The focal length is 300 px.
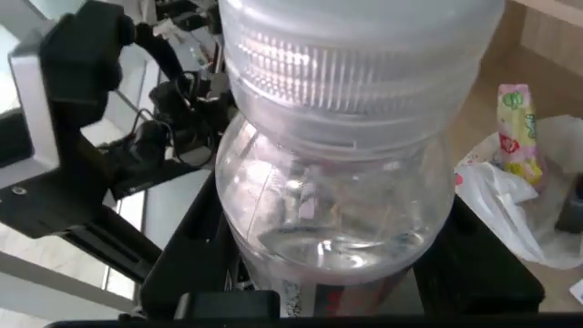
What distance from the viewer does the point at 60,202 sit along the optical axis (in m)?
0.230

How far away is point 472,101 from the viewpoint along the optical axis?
76.1cm

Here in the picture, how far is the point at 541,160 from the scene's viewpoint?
526 millimetres

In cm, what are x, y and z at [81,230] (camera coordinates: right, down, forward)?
(-18.4, 6.2, 26.1)

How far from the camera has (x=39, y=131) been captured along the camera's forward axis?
0.613 ft

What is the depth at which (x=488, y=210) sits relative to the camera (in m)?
0.478

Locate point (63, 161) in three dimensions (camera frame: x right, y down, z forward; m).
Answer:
(-0.158, 0.001, 0.206)

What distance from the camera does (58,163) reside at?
0.669ft

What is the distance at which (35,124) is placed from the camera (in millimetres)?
184

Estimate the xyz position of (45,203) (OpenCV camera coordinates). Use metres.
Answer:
(-0.187, 0.033, 0.226)

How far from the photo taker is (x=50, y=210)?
23.3cm

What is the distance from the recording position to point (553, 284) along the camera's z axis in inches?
17.97
